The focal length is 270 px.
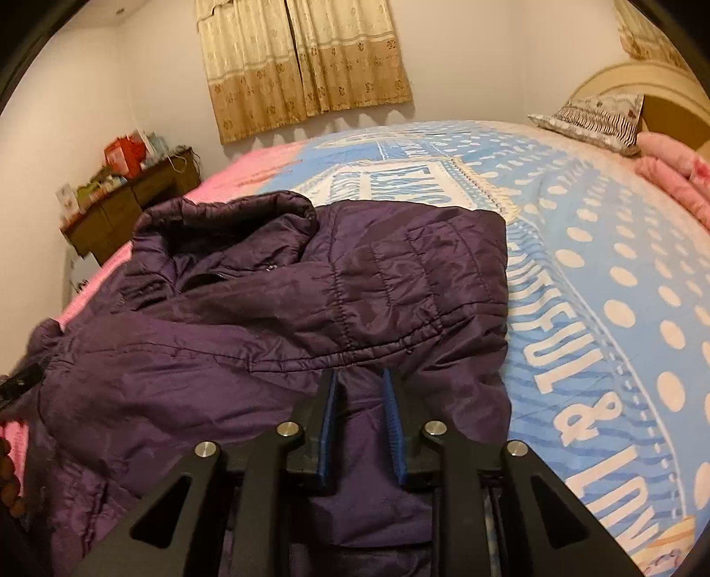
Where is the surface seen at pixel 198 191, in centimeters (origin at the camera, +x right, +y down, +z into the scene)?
(-51.8, -36.7, 71.8)

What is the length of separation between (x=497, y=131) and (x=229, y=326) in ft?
3.275

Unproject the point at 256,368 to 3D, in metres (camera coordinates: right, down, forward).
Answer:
(-0.055, 0.034, 0.137)

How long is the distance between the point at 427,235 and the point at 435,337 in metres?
0.067

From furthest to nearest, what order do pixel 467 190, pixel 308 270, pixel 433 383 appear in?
1. pixel 467 190
2. pixel 308 270
3. pixel 433 383

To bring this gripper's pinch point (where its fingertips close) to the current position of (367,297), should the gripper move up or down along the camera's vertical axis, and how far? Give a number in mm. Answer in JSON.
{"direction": "up", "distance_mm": 40}

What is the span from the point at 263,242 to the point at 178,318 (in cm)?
10.2

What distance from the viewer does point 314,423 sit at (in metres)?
0.080

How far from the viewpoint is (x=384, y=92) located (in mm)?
1480

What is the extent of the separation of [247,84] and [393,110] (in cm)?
111.0

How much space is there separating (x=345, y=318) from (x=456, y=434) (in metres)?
0.080

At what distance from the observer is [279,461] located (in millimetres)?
61

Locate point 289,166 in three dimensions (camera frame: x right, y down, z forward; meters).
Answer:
(-0.174, -0.350, 0.615)

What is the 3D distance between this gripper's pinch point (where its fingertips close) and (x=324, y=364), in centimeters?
1.9

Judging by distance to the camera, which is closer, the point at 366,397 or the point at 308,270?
the point at 366,397

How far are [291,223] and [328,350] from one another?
14.3 centimetres

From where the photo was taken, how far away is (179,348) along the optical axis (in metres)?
0.142

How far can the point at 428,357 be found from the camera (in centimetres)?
12.0

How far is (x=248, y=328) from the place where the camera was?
15.2 centimetres

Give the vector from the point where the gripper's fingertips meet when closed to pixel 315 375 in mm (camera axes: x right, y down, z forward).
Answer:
(-22, -1, 1)

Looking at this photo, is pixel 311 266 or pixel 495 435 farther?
pixel 311 266

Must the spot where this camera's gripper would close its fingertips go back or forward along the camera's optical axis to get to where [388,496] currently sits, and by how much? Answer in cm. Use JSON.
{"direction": "back", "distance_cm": 4.8}

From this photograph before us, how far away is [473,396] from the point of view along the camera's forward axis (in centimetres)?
10.0

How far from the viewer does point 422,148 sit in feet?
1.767

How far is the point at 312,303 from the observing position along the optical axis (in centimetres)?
14.3

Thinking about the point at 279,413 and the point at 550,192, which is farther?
the point at 550,192

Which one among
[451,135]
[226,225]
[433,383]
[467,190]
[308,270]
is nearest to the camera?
[433,383]
